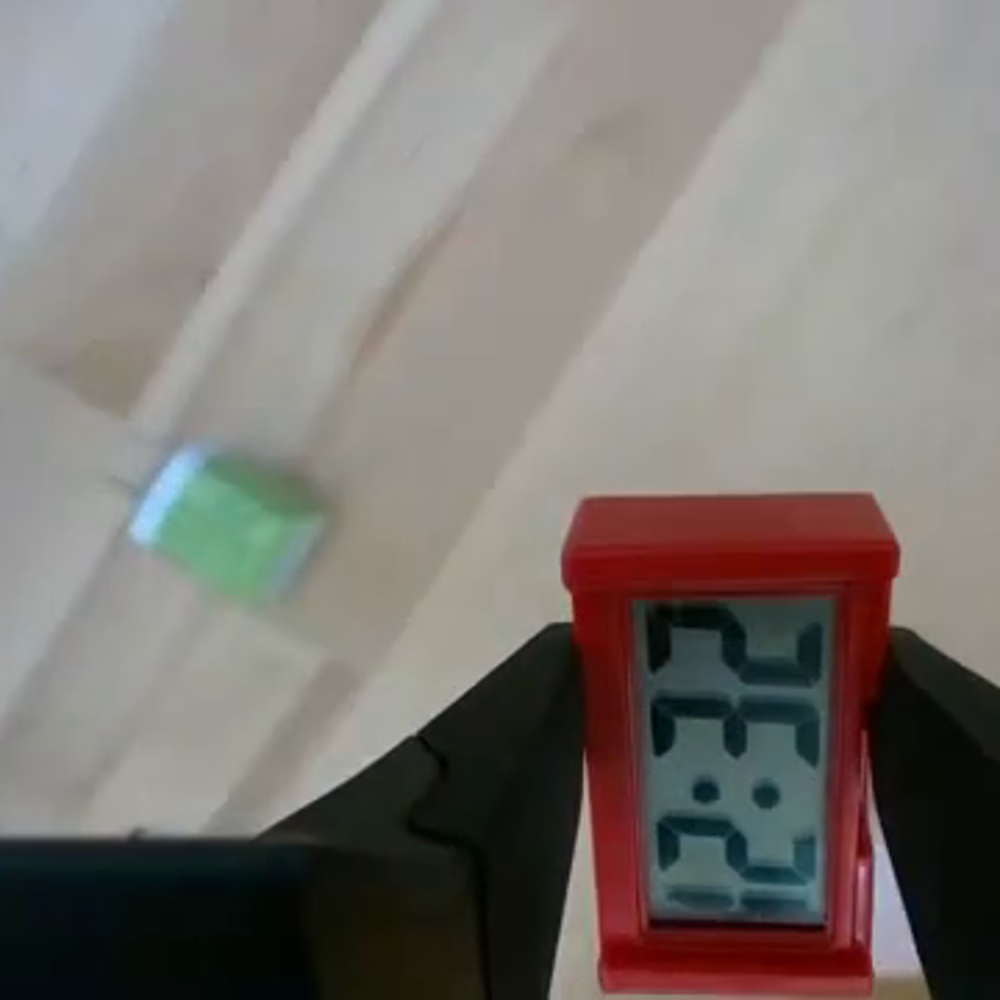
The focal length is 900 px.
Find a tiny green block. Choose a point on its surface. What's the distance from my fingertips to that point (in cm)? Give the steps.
Where the fingertips would meet: pixel (719, 666), depth ~ 11.0 cm
Tiny green block: pixel (229, 523), depth ~ 21.5 cm
Forward = object depth - fingertip depth = 21.5 - 11.0 = 10.5 cm
Right of the fingertips ~ -10.8 cm
Down from the fingertips ~ -1.6 cm
Distance = sqrt(forward**2 + right**2 + down**2) = sqrt(10.5**2 + (-10.8)**2 + (-1.6)**2) = 15.1 cm
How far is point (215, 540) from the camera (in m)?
0.216
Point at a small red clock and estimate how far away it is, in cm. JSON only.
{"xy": [729, 748], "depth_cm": 9.7}
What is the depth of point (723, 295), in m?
0.245
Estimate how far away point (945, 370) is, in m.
0.247
